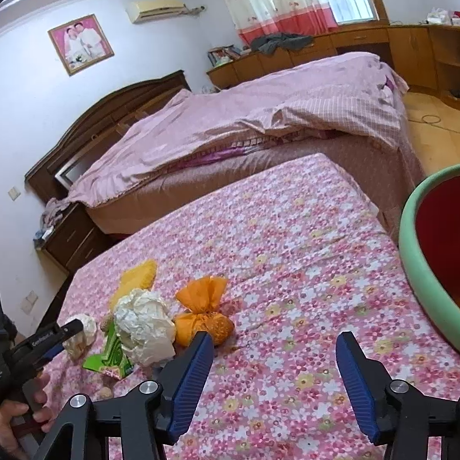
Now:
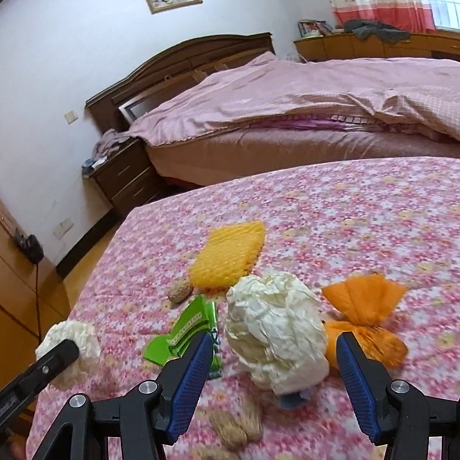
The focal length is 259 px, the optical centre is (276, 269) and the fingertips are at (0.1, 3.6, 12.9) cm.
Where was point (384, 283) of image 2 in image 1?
[213, 279]
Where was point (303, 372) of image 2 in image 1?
[150, 346]
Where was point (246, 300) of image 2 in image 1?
[117, 310]
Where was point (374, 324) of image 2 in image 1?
[209, 310]
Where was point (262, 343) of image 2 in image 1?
[128, 334]
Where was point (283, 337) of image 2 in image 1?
[135, 326]
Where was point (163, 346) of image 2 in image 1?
[97, 361]
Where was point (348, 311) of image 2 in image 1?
[189, 306]
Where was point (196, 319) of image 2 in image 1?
[115, 337]
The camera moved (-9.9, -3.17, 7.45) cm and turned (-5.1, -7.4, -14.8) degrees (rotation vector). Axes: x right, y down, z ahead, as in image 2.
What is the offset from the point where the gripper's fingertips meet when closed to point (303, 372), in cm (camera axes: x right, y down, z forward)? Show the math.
Same point in image 1: (150, 346)
Lens distortion: too large to triangulate
Depth: about 12.3 cm
Right of the camera: about 1.3 cm
Down from the camera: about 5.2 cm
Offset = (right, down, depth) - fingertips = (1.3, 5.2, 12.3) - (0.1, 3.6, 12.9) = (1.2, 1.6, -0.6) cm
Is that point where the fingertips would close? maybe
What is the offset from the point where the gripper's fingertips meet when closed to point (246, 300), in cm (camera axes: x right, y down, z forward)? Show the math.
Same point in image 1: (117, 310)
Lens distortion: too large to triangulate
Depth: about 13.6 cm
Right of the camera = (x - centre x) * depth / focal length = (246 - 276) * 13.6 / 259 = -1.6 cm
Down from the camera = (y - centre y) * depth / focal length = (300 - 269) * 13.6 / 259 = 1.6 cm
Offset = (right, down, depth) - fingertips = (-1.6, 1.6, 13.6) - (0.1, 3.6, 12.9) = (-1.7, -2.0, 0.7) cm
Is that point where the fingertips would close? maybe
